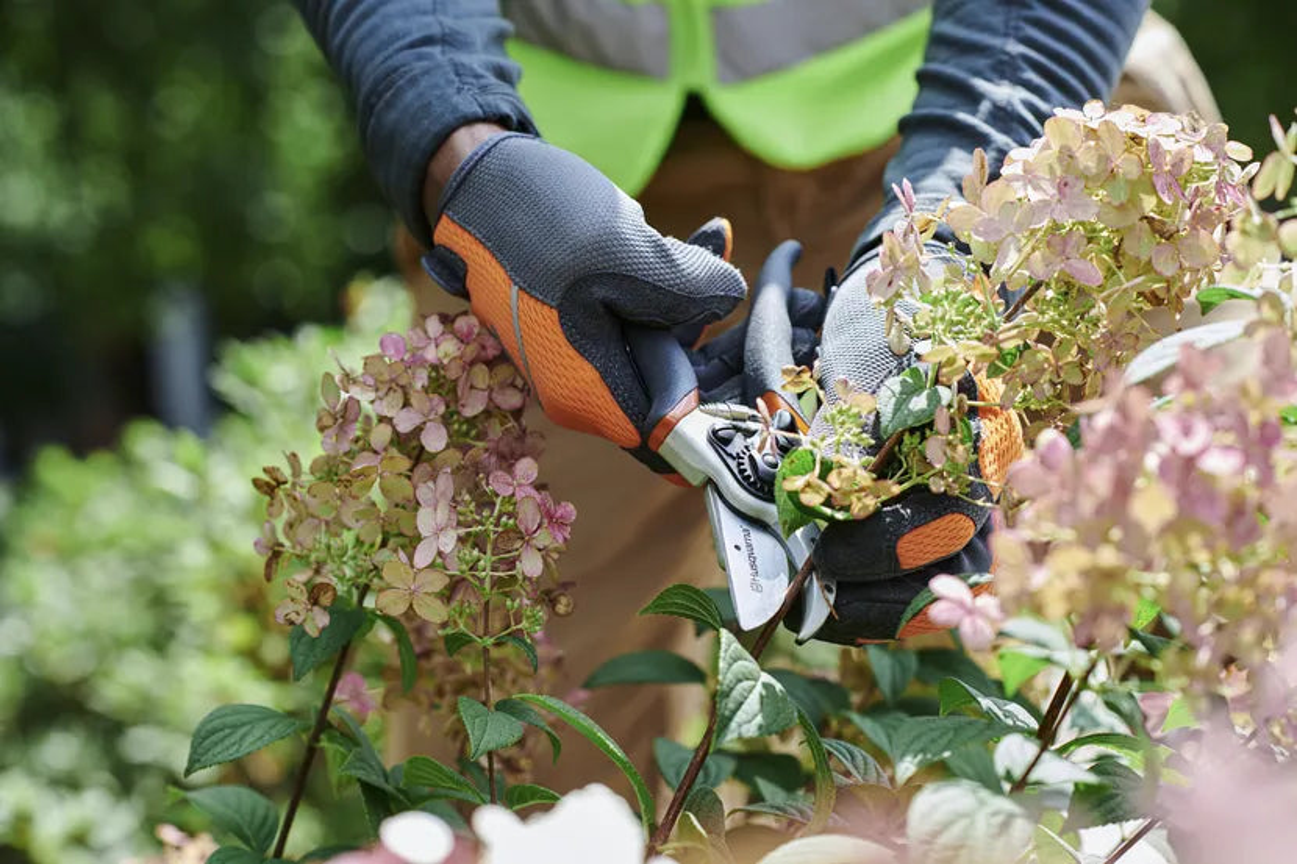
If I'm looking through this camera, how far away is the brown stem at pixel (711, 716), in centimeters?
95.5
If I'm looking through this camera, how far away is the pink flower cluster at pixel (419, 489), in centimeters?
99.2
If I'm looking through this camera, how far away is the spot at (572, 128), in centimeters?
139.5
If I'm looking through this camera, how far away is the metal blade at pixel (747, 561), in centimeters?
97.3
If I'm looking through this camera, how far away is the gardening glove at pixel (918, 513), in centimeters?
93.2
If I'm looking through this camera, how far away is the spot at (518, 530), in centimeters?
100.1
